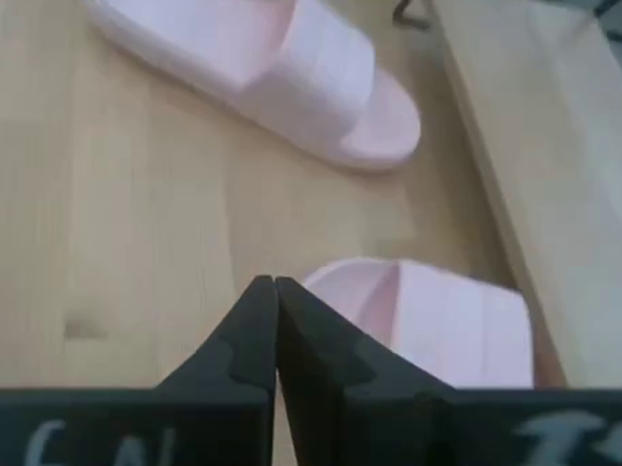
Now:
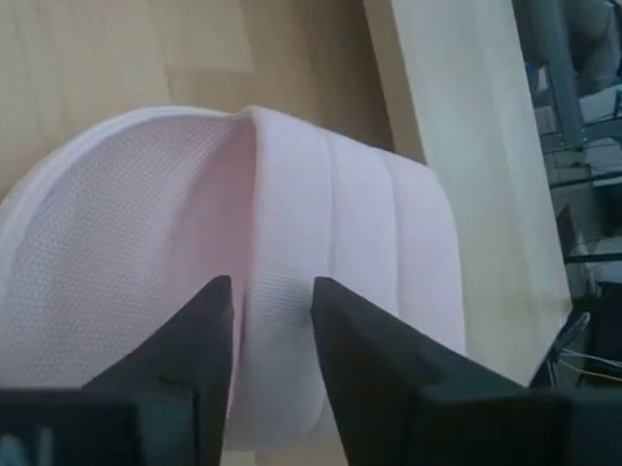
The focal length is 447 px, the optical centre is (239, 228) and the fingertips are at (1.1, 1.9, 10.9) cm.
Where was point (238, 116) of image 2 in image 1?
[392, 262]
